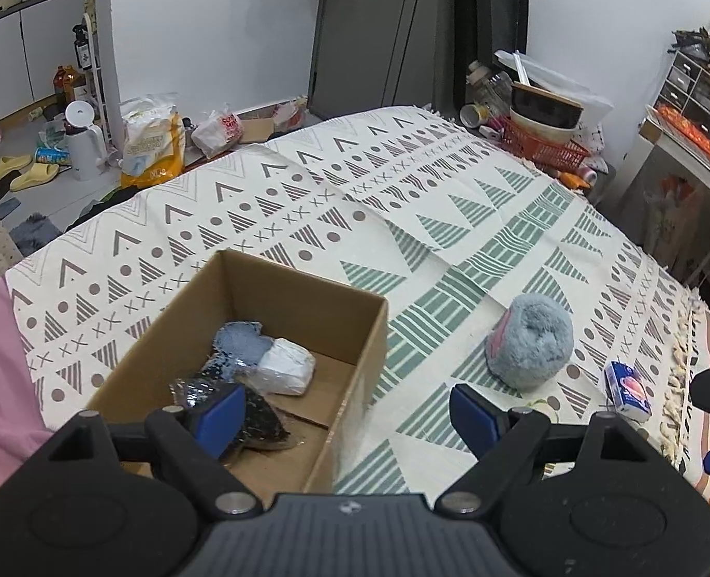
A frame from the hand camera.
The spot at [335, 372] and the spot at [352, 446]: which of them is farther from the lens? The spot at [335, 372]
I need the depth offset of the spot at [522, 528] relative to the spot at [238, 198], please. -45.3 cm
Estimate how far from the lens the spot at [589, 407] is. 34.4 cm
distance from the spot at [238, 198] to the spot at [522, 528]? 51.6 cm
